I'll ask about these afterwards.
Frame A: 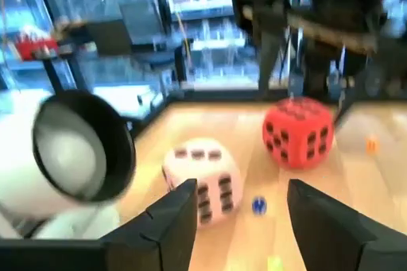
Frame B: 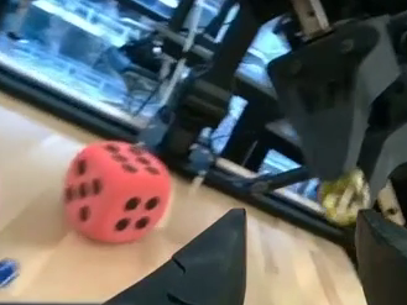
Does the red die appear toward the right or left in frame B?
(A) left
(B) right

A

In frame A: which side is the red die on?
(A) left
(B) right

B

